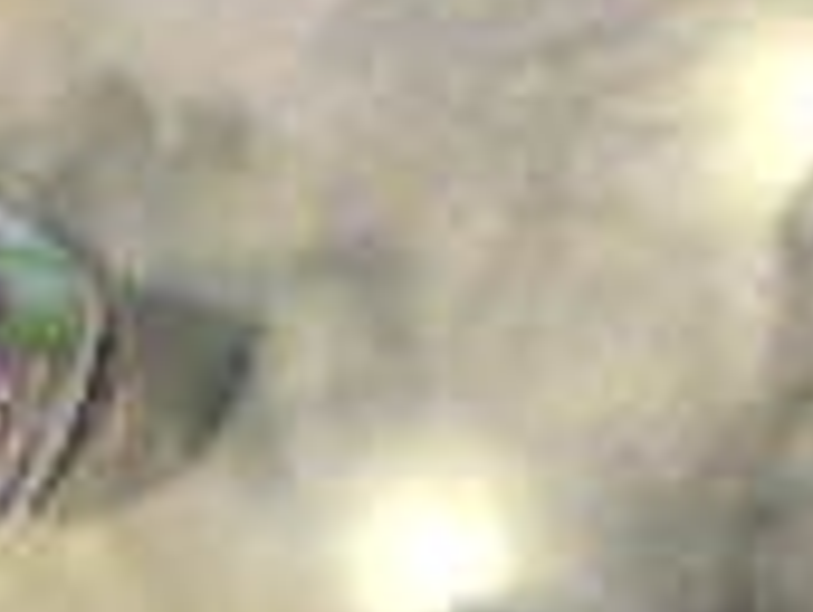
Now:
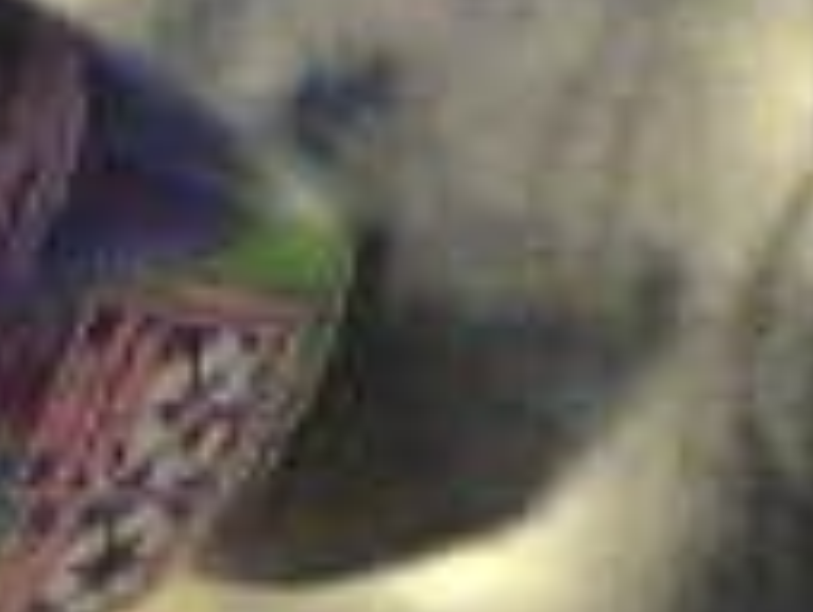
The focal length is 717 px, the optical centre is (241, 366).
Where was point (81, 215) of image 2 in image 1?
out of view
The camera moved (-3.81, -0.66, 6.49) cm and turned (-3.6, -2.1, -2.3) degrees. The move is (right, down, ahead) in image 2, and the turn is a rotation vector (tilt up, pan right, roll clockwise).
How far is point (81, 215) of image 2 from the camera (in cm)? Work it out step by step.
Same point in image 1: out of view, so can't triangulate
Estimated depth ≈ 4.5 cm
